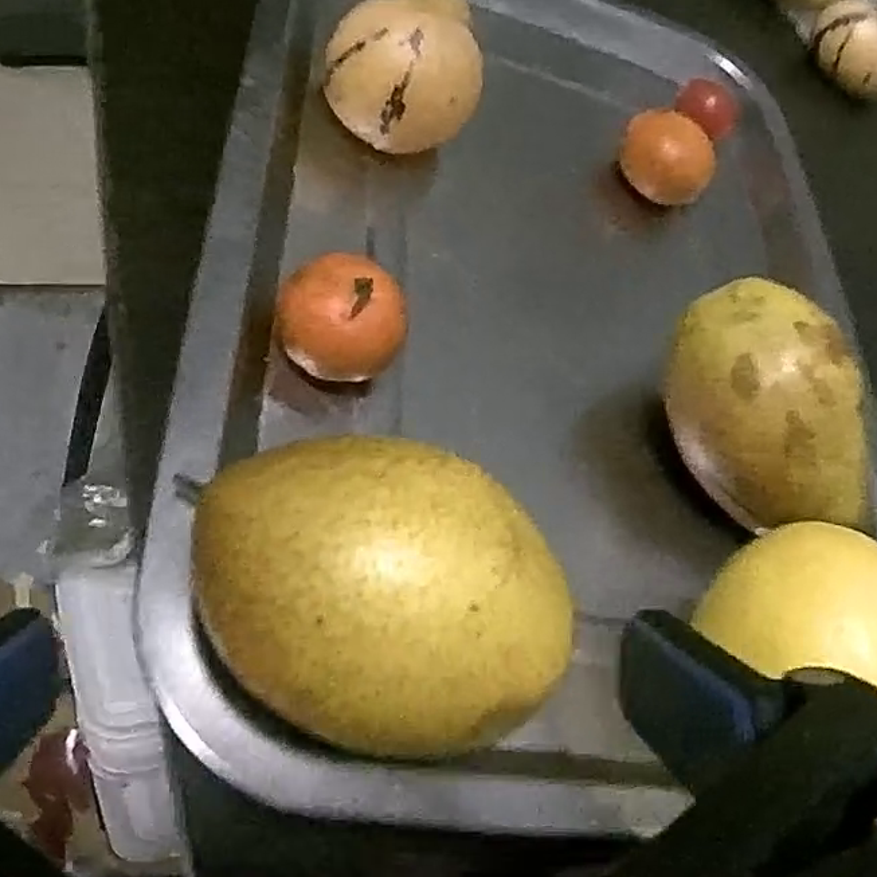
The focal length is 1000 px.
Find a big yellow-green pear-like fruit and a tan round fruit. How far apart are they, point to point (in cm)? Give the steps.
Big yellow-green pear-like fruit: at (379, 595), depth ≈ 15.7 cm
Tan round fruit: at (402, 82), depth ≈ 26.4 cm
Gap in the image plane ≈ 11.7 cm
Depth gap = 26.4 - 15.7 = 10.7 cm
Total distance = √(gap in the image plane² + depth gap²) = √(11.7² + 10.7²) = 15.9 cm
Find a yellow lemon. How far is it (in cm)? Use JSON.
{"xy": [822, 615], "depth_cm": 18.2}
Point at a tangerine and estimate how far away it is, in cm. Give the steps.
Location: (341, 317)
Edge pixels: (292, 366), (387, 271)
Span in pixels = √((387 - 292)² + (366 - 271)²) = 134 px
Real span ≈ 3.0 cm
Distance from the camera = focal length × real span / span in pixels = 1000 × 3.0 / 134 = 22.4 cm
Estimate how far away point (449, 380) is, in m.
0.25
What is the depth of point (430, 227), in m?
0.28
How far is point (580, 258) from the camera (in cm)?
29.4
